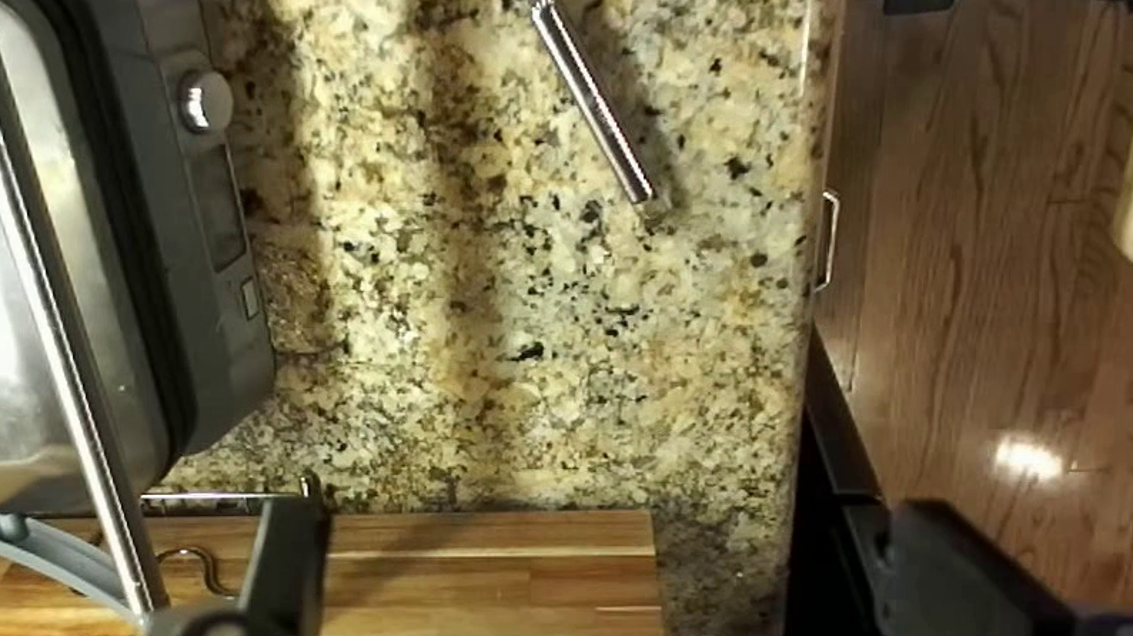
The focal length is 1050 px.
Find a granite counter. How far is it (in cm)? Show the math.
Position in the image: (493, 254)
Edge pixels: (272, 329), (804, 341)
Size in pixels = sqrt((804 - 272)**2 + (341 - 329)**2) = 532 px
True size ~ 32.7 cm
Depth = focal length * true size / size in pixels = 1050 * 32.7 / 532 = 64.5 cm
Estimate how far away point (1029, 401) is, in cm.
171.5
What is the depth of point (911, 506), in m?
0.151
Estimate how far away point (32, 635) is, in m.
0.644
